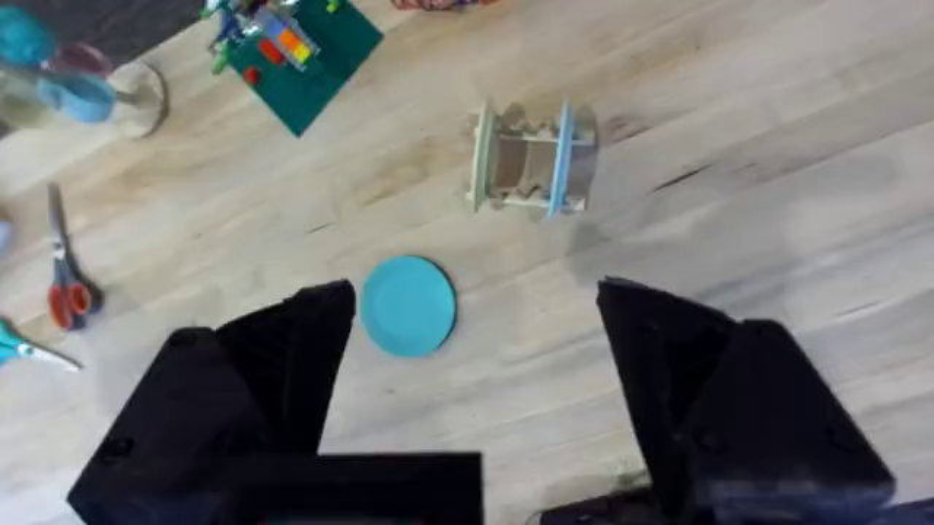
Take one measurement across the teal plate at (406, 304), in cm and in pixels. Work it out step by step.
True size ≈ 11.2 cm
Opposite edges: (408, 257), (408, 356)
Apparent size = 356 - 257 = 99 px
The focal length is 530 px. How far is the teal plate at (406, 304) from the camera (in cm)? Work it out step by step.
Distance from the camera = focal length × true size / apparent size = 530 × 11.2 / 99 = 60.0 cm
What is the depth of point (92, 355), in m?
0.734
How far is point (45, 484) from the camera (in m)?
0.757
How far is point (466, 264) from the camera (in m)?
0.590
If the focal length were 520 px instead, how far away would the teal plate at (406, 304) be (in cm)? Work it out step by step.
Distance from the camera = focal length × true size / apparent size = 520 × 11.2 / 99 = 58.8 cm
